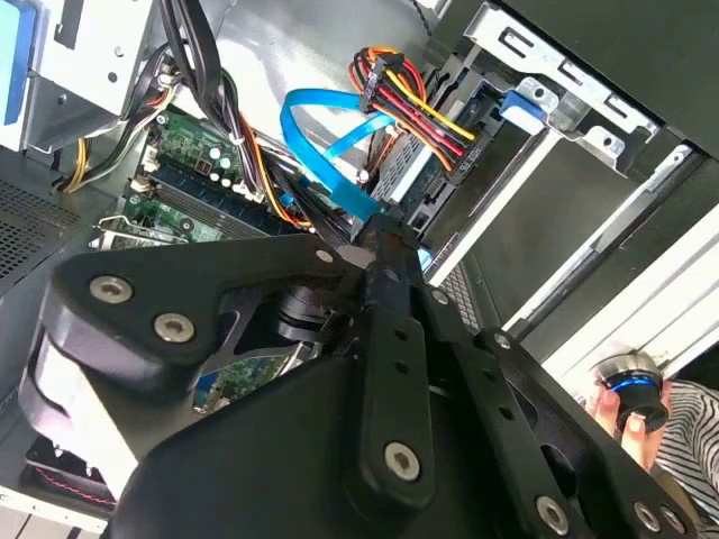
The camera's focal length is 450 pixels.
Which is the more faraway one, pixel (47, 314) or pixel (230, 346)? pixel (230, 346)
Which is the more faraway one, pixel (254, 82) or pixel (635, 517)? pixel (254, 82)
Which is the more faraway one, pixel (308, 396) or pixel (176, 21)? pixel (176, 21)
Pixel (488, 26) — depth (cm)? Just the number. 14.7
